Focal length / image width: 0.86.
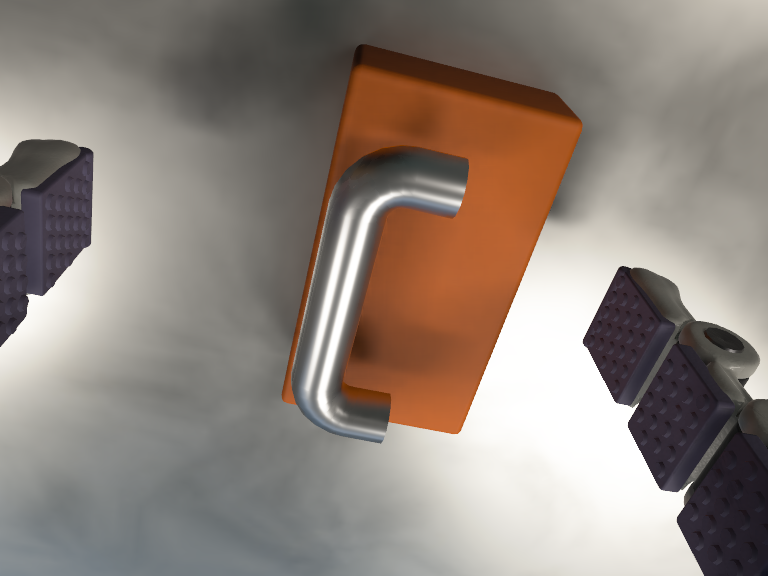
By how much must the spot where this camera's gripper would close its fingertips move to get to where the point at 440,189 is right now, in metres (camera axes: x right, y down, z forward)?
(0.016, -0.010, -0.027)

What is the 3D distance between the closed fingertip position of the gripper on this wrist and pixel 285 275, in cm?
4.1

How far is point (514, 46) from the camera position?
0.154 metres

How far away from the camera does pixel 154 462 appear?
0.720 ft

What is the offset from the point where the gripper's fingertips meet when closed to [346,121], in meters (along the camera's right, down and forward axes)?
(-0.003, -0.027, -0.012)

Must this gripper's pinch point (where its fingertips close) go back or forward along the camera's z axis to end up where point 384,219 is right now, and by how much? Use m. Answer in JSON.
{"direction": "back", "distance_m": 0.021}

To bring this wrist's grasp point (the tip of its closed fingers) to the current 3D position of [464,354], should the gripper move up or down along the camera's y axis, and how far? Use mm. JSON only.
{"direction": "down", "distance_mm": 25}

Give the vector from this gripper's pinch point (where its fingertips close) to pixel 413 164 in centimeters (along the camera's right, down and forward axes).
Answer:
(1.1, -1.5, -2.8)

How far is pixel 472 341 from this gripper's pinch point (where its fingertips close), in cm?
3.8

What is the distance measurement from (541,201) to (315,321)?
56 millimetres

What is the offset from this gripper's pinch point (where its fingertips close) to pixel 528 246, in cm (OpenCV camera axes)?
(3.8, -0.2, 0.2)

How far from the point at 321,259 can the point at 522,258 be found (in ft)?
0.161

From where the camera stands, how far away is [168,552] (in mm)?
242

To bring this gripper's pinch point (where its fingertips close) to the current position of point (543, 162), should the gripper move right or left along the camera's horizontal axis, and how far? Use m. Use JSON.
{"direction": "right", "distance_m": 0.039}

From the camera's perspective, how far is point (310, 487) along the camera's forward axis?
0.740 feet

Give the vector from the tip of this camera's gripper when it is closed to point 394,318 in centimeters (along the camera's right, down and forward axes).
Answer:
(0.8, 1.5, 1.2)

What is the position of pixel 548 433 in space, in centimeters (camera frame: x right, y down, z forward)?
(5.3, 4.7, 21.4)

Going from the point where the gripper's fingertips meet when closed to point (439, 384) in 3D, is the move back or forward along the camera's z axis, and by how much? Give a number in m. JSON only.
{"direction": "forward", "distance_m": 0.022}

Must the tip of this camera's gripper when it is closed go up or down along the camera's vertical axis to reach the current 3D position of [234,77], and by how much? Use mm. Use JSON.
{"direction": "up", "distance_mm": 42}

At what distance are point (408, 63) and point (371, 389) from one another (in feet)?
0.266
